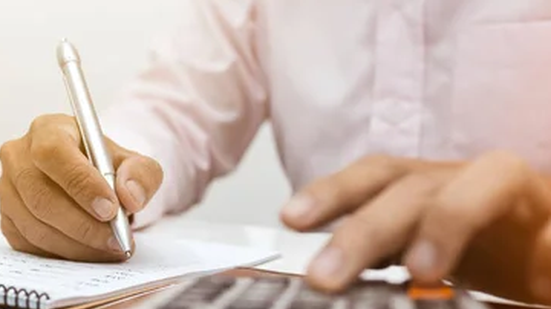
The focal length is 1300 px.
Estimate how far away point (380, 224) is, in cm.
46.1
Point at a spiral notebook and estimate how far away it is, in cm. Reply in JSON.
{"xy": [32, 273], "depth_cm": 62.2}
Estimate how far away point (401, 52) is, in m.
0.870
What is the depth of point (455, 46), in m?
0.848
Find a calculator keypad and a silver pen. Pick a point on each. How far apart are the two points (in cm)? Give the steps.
Calculator keypad: pixel (323, 308), depth ≈ 42.7 cm
Silver pen: pixel (92, 135), depth ≈ 69.1 cm
Offset in the image plane ≈ 12.6 cm
Depth offset = 69.1 - 42.7 = 26.4 cm
Distance = √(offset in the image plane² + depth offset²) = √(12.6² + 26.4²) = 29.3 cm
